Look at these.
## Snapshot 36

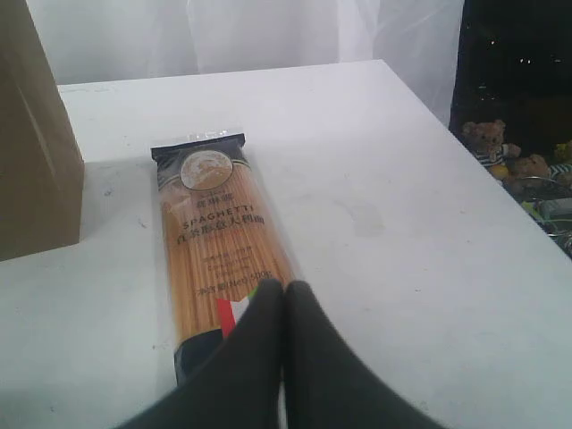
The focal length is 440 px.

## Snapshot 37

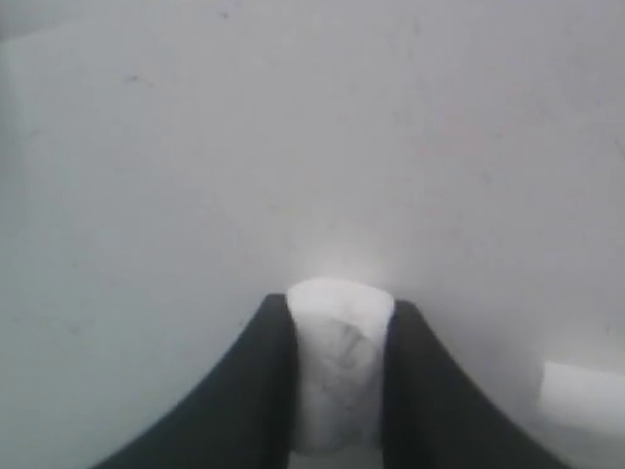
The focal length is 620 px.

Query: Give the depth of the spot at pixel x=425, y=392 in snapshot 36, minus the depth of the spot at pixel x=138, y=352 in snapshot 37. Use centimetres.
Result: 13.5 centimetres
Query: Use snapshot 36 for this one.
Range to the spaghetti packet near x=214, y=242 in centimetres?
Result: 33.6 centimetres
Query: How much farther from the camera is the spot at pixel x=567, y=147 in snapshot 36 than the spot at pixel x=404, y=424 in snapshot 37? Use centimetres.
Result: 147.6 centimetres
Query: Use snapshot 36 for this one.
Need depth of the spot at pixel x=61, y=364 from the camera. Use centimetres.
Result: 29.2 centimetres
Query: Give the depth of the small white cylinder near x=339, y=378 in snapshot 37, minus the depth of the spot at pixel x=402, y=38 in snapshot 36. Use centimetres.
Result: -68.2 centimetres
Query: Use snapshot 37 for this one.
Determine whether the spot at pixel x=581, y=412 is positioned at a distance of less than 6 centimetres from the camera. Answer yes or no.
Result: no
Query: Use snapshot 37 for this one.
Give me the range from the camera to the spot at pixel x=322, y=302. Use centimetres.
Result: 11.4 centimetres
